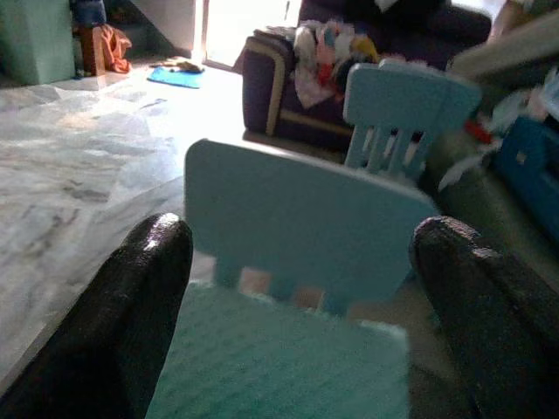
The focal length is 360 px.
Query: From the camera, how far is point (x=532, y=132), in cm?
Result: 102.9 cm
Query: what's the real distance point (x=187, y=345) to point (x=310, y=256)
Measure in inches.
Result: 8.6 in
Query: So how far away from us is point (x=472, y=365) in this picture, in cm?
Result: 7.7 cm
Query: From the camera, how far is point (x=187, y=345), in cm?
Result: 46.2 cm
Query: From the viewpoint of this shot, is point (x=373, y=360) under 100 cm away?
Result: yep
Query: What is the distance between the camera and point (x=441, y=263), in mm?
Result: 88 mm
